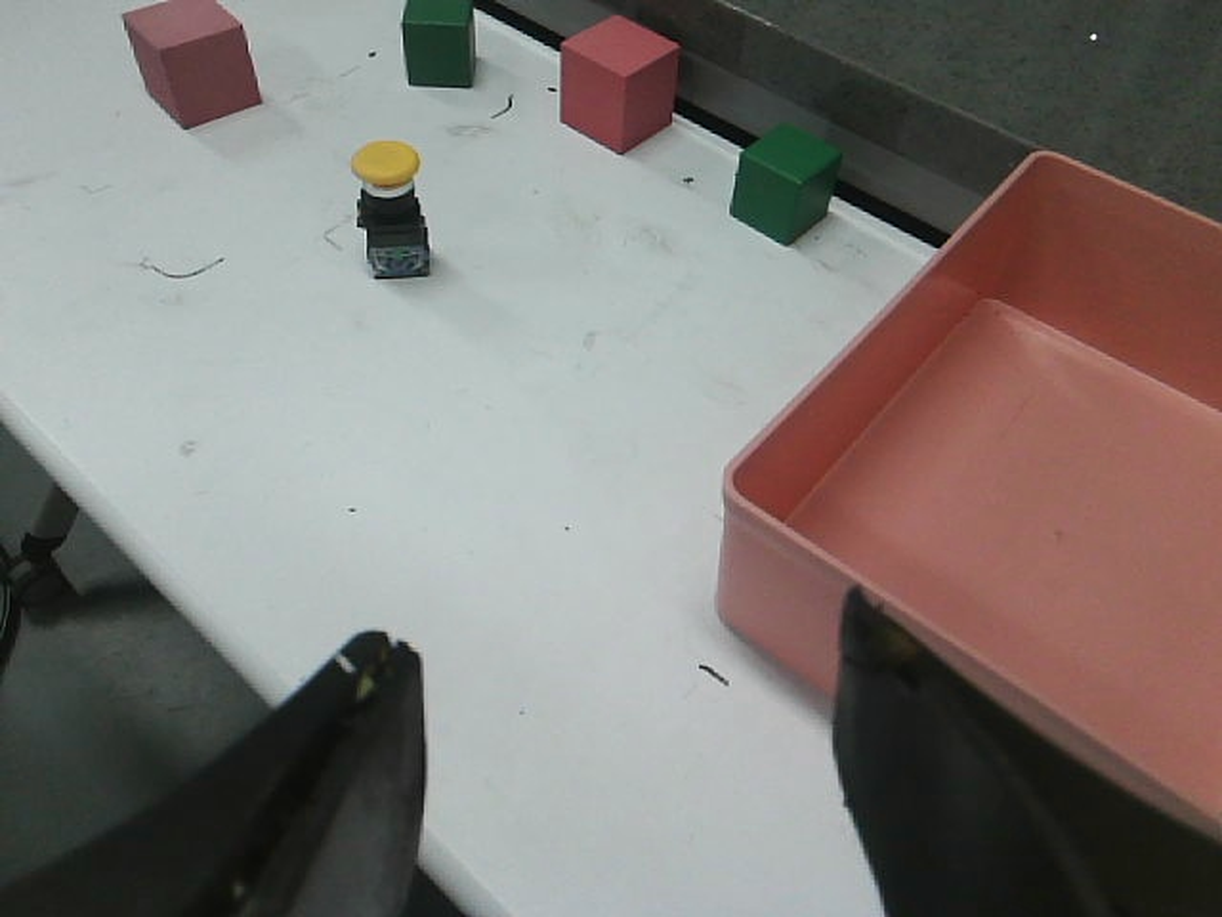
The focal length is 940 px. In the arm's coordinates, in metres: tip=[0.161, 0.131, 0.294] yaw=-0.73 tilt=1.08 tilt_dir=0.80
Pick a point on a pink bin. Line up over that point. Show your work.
Pink bin: at (1003, 463)
Where the gripper would land: below the picture
Gap right in the picture ≈ 0.225 m
Gap up in the picture ≈ 0.271 m
Picture right, in the arm's axes = (cos(yaw), sin(yaw)) = (cos(-0.73), sin(-0.73)) = (0.745, -0.667)
Picture up, in the arm's axes = (-sin(yaw), cos(yaw)) = (0.667, 0.745)
Move = gap right * picture right + gap up * picture up = 0.225 * (0.745, -0.667) + 0.271 * (0.667, 0.745) = (0.348, 0.052) m
Target = tip + move = (0.161, 0.131) + (0.348, 0.052) = (0.509, 0.183) m
Distance to move = sqrt(0.348^2 + 0.052^2) = 0.352 m
Lined up before the move (within 0.02 m)? 0.352 >= 0.02, so no
